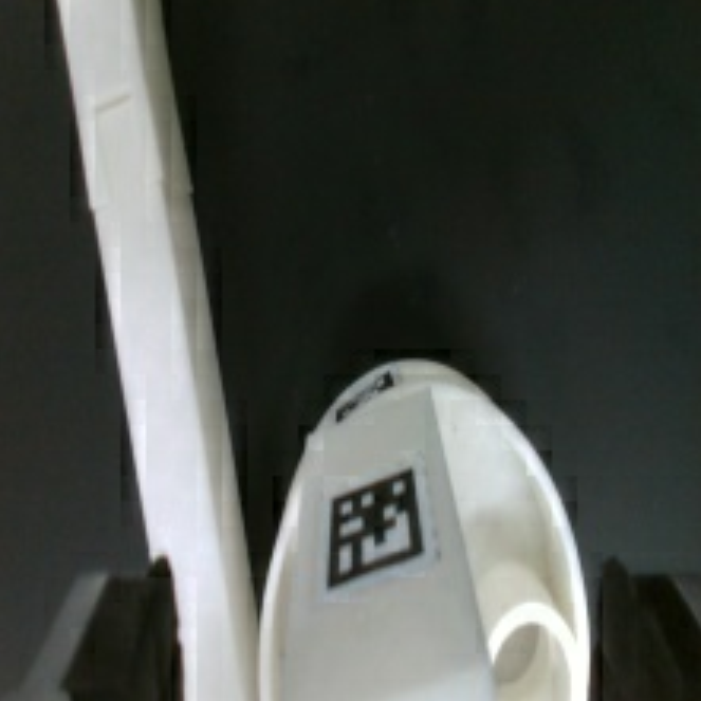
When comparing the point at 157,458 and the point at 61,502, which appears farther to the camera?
the point at 61,502

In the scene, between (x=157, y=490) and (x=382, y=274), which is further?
(x=382, y=274)

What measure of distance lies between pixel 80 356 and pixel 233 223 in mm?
60

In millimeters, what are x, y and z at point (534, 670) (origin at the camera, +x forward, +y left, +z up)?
(175, -64, -62)

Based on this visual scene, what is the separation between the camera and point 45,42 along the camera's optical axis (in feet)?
0.564

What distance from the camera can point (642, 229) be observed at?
0.586 ft

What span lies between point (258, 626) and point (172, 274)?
0.077 meters

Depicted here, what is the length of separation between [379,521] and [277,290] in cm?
8.4

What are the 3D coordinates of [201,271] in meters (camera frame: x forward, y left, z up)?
(0.173, 0.051, 0.015)

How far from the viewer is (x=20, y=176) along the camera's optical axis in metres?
0.174

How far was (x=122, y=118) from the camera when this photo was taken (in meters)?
0.144

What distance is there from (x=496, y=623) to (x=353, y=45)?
11.7 cm

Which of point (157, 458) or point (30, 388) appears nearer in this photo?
point (157, 458)

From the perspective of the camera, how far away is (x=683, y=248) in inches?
7.06

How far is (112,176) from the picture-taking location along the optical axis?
0.145m

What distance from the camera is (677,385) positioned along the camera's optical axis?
18.2 centimetres

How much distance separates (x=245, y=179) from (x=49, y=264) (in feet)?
0.231

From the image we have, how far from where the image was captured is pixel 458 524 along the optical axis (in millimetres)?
100

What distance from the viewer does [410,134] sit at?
6.92 inches

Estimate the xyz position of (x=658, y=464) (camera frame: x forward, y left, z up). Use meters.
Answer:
(0.183, -0.112, -0.023)

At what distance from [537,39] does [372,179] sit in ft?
0.209
